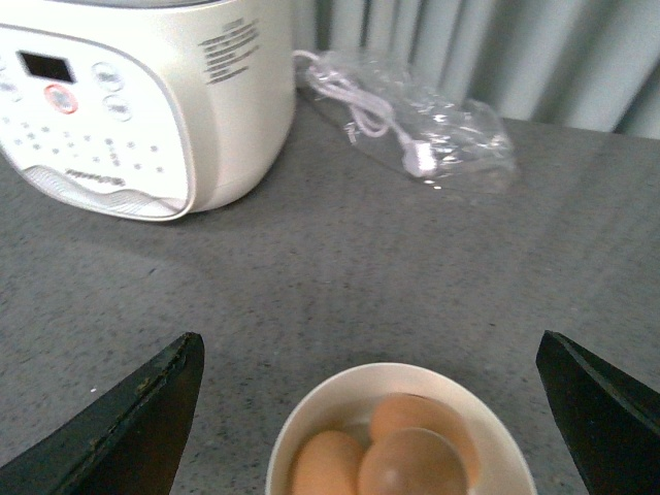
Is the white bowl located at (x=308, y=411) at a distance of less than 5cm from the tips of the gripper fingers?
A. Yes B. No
B

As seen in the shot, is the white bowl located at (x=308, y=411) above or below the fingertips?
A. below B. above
A

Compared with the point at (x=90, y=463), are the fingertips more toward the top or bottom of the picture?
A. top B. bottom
A

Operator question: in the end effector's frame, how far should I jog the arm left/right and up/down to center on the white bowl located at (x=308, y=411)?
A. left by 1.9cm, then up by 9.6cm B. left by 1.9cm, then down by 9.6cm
B

